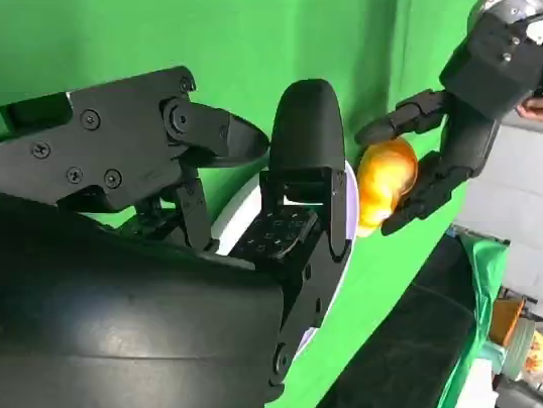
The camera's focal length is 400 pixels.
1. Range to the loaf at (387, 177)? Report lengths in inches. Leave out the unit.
12.3
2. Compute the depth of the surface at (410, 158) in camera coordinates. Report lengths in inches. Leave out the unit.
12.4
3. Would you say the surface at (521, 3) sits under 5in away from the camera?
no
